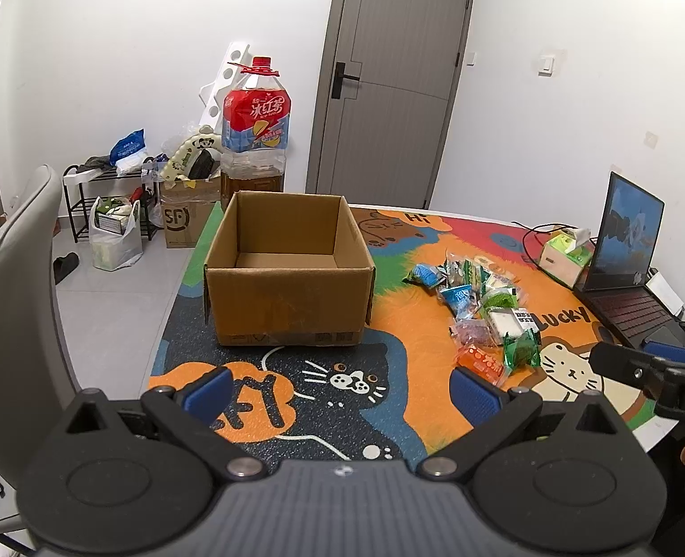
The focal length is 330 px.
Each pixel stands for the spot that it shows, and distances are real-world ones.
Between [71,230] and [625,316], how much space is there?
2.85 metres

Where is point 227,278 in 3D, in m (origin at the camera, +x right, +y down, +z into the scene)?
(-0.099, 0.000, 0.275)

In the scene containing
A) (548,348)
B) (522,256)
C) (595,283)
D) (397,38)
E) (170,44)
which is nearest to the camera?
(548,348)

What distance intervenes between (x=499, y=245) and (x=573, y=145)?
0.80m

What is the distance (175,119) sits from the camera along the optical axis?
5.362 feet

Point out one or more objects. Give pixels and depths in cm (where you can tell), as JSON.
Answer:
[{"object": "grey door", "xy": [390, 95], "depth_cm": 180.5}, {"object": "green tissue box", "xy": [565, 257], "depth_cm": 54.7}, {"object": "bright cartoon-cat mat", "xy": [337, 394], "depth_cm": 30.0}, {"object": "open brown cardboard box", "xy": [287, 265]}, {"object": "open black laptop", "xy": [632, 247]}]

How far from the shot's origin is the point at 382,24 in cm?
153.0

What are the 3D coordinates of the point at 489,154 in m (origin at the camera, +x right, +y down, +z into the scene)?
(0.781, -0.667, 1.562)

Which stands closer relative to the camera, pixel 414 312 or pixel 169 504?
pixel 169 504

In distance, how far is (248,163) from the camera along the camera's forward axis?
0.50m

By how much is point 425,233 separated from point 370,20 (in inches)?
65.44

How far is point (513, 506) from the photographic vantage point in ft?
0.14

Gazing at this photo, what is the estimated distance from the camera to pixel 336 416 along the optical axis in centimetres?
27.9

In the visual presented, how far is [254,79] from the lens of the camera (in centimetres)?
44.5

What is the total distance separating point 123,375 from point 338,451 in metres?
1.16

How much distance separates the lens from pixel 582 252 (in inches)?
21.67

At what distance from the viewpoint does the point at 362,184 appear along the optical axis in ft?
6.94

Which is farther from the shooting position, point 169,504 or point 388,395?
point 388,395
